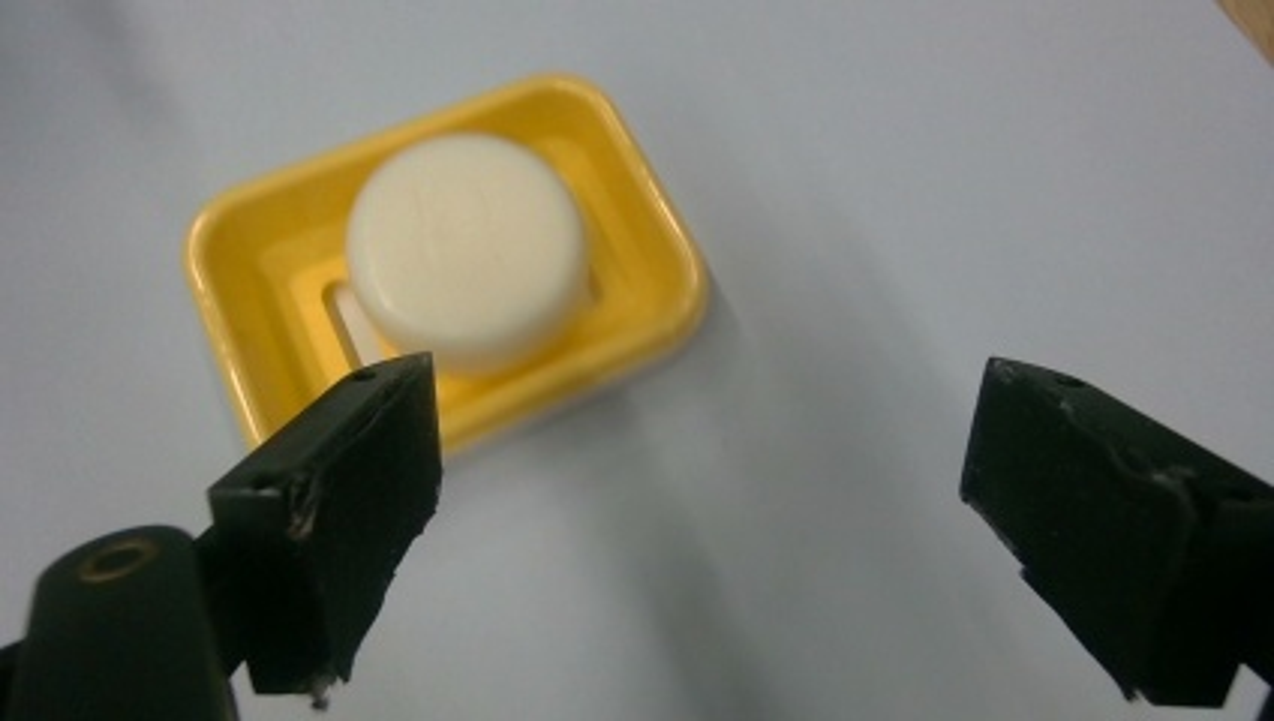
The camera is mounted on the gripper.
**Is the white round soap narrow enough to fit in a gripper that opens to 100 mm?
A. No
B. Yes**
B

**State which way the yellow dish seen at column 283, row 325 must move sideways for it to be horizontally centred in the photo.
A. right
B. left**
A

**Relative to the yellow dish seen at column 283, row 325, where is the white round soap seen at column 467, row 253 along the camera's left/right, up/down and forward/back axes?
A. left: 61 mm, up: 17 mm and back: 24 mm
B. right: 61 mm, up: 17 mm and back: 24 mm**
B

